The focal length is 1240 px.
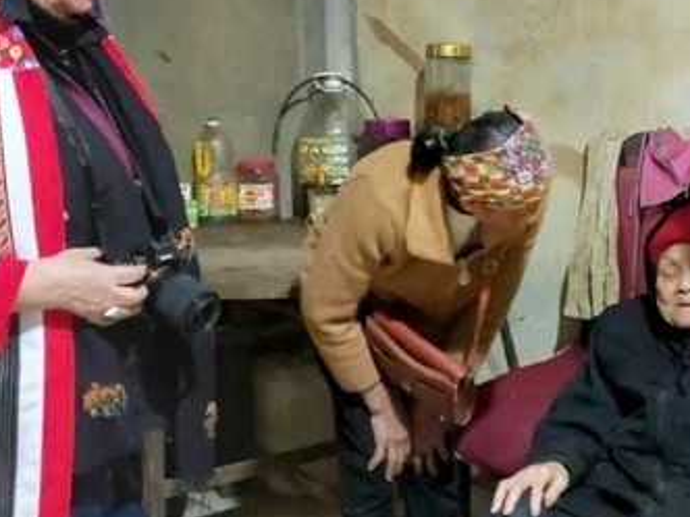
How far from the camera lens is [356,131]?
2999mm

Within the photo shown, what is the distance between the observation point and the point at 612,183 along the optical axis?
7.65 feet

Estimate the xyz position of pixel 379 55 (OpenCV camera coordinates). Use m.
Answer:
(0.08, -0.49, 2.97)

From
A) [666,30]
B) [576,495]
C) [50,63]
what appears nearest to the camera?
[50,63]

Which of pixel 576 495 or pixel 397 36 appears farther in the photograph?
pixel 397 36

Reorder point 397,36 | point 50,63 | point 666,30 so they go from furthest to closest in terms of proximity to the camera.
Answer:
point 397,36, point 666,30, point 50,63

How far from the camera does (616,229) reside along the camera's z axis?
2305 mm

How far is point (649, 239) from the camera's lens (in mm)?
1862

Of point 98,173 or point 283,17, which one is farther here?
point 283,17

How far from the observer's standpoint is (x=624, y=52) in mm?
2391

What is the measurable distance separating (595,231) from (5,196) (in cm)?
128

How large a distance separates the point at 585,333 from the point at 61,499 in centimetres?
125

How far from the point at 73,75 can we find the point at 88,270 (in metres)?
0.24

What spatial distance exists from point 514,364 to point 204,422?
122cm

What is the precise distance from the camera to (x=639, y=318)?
1898 mm

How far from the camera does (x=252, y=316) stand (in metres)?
2.86

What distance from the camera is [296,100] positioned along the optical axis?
3.04 metres

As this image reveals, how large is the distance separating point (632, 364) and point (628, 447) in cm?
13

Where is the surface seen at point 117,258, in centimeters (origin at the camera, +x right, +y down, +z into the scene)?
(-26, 0, 148)

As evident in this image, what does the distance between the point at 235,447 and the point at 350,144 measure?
0.74m

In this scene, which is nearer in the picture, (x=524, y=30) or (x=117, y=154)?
(x=117, y=154)

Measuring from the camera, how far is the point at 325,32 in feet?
10.1

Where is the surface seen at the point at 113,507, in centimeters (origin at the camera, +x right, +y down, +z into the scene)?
(-28, 31, 158)
